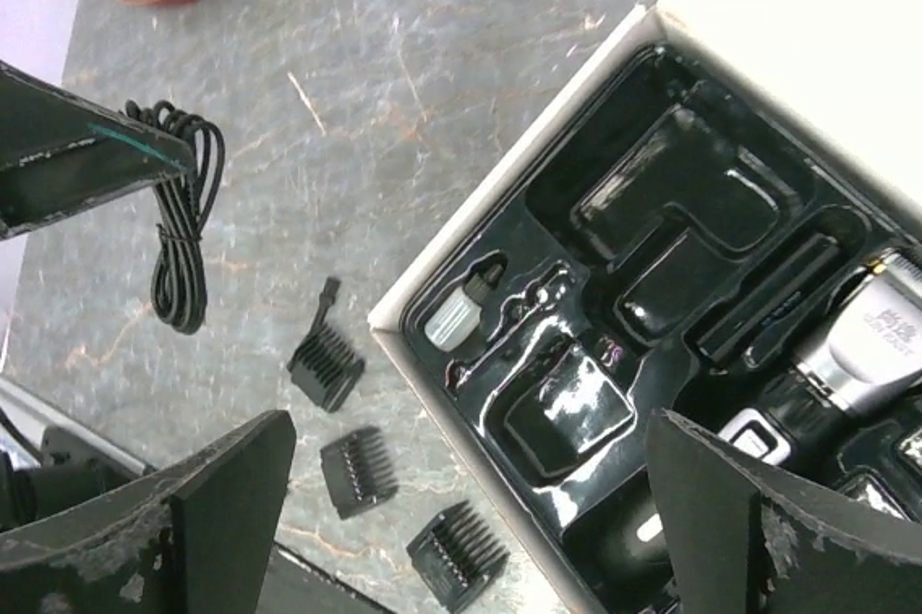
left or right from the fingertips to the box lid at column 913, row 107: right
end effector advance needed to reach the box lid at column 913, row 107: 12.7 centimetres
